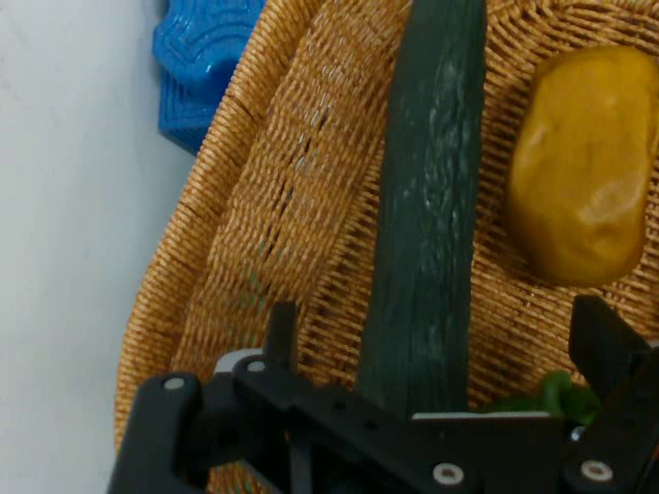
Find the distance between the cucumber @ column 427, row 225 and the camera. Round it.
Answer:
21 centimetres, roughly.
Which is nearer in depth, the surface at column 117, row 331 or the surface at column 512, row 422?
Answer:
That's the surface at column 512, row 422.
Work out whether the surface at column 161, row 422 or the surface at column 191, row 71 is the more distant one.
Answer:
Probably the surface at column 191, row 71.
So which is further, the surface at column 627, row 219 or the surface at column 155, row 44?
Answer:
The surface at column 155, row 44 is deeper.
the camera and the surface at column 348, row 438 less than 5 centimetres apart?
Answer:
no
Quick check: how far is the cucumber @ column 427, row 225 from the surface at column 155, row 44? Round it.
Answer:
My estimate is 34 centimetres.
